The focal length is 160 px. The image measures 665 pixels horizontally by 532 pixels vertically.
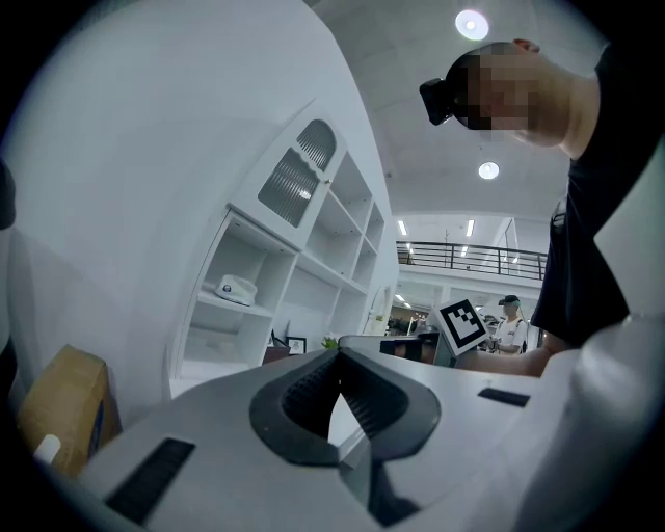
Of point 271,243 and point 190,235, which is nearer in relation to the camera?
point 190,235

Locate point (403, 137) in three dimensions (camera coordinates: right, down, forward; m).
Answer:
(1.899, -3.534, 3.348)

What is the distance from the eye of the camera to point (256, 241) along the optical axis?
57.0cm

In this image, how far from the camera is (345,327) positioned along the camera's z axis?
1.126 meters

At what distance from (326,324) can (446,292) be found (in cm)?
377.4

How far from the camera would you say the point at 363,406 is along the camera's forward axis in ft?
0.249

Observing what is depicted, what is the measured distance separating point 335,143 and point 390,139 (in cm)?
443.2

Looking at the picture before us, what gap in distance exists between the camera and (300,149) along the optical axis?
50.2 centimetres

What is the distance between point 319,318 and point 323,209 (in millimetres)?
735

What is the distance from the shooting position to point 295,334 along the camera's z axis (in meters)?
0.918

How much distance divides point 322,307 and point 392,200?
5396 mm

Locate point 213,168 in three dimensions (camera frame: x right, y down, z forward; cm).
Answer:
(-42.3, -34.6, 41.8)

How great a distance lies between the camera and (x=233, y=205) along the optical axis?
1.192 feet

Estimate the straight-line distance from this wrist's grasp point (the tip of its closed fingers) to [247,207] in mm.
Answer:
441

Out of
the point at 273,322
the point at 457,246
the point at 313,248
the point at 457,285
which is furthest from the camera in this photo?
the point at 457,246

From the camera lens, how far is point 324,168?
0.619 m

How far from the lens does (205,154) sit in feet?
1.403

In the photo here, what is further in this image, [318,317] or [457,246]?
[457,246]

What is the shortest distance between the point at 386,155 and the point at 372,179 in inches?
144.52

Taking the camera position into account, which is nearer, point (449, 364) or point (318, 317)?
point (449, 364)

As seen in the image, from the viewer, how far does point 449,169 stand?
3.539 metres

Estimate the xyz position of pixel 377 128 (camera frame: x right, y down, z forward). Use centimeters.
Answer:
(118.7, -377.4, 335.3)

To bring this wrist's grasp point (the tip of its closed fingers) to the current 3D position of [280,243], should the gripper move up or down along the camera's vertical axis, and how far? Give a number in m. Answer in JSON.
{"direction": "up", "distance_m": 0.134}

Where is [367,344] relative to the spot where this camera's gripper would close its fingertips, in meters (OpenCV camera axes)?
(0.035, 0.047, 0.079)

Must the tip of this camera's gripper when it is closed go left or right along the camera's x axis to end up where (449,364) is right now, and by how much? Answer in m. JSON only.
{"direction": "right", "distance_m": 0.120}

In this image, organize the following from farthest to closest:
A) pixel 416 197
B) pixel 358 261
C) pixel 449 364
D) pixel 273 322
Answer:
pixel 416 197 → pixel 358 261 → pixel 273 322 → pixel 449 364

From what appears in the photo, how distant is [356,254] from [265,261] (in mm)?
519
